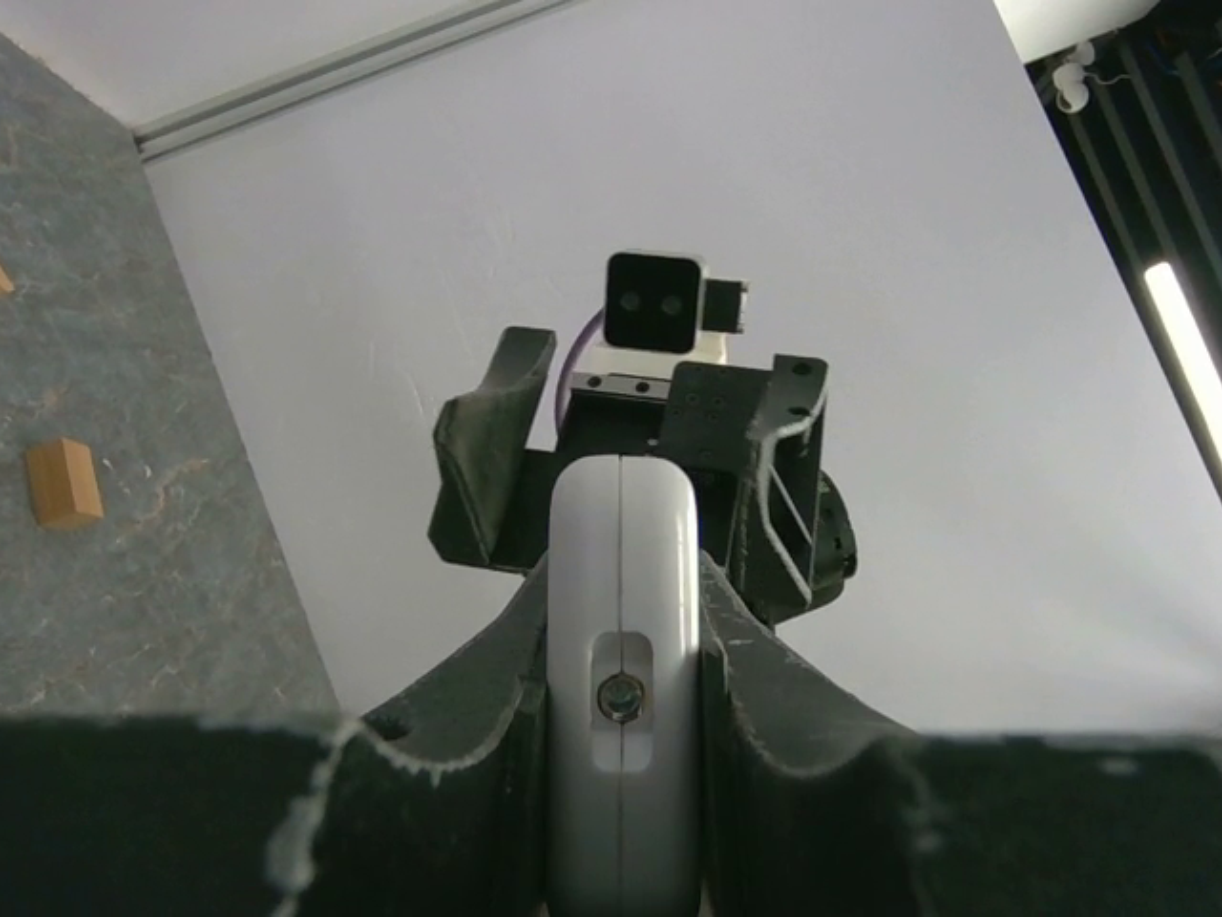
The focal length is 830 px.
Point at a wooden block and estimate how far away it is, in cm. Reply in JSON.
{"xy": [67, 501], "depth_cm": 49.2}
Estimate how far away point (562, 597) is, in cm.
9.1
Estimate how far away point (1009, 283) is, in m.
0.891
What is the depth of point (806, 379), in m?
0.305
